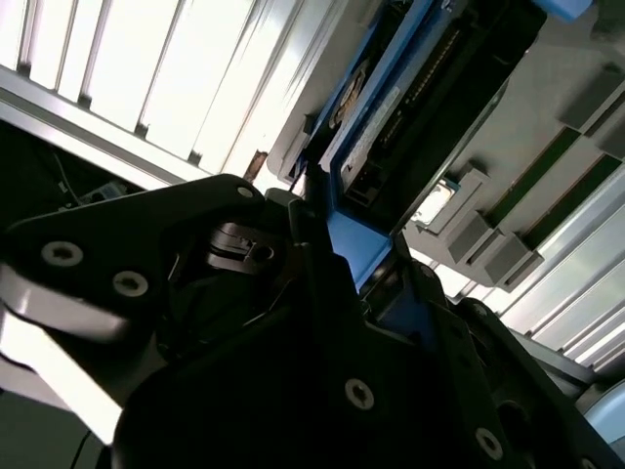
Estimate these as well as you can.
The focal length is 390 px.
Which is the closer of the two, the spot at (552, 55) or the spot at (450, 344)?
The spot at (450, 344) is nearer the lens.
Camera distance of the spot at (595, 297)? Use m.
0.319 meters from the camera.
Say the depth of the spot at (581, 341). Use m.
Approximately 0.343 meters.
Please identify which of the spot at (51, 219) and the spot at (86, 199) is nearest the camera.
the spot at (51, 219)
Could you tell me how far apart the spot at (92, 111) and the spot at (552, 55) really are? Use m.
My estimate is 0.293 meters.
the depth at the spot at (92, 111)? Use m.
About 0.261 meters.
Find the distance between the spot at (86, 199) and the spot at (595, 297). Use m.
About 1.291 meters.
